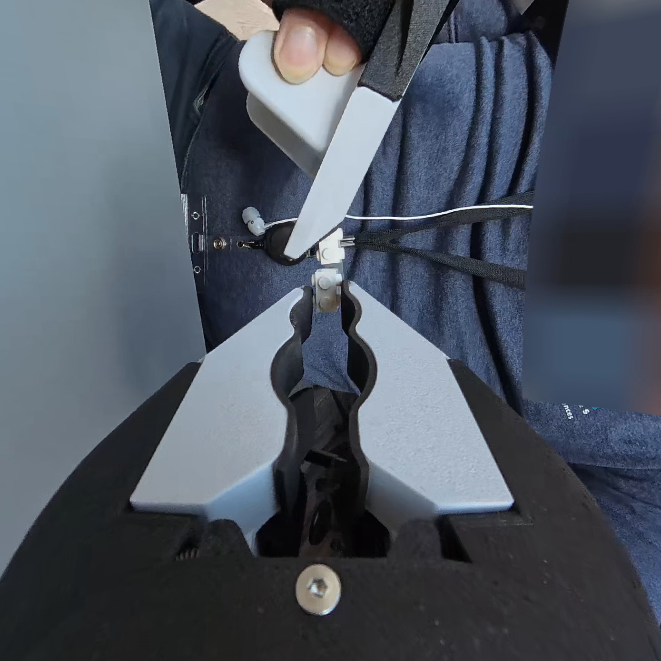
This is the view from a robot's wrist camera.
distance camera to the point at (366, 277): 30.8cm
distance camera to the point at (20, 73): 16.1cm
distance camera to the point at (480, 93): 28.0cm
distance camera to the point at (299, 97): 13.6cm
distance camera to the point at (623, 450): 30.9cm
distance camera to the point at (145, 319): 23.2cm
